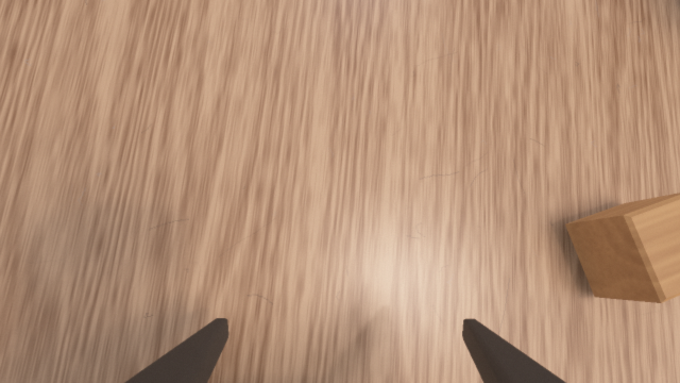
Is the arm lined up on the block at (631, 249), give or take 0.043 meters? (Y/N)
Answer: N.
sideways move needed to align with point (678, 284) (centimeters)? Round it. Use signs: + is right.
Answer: +10
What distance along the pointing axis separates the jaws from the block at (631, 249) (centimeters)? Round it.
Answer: 3
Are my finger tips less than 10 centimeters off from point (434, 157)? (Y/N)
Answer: Y.
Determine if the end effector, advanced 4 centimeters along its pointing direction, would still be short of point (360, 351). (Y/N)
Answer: N.
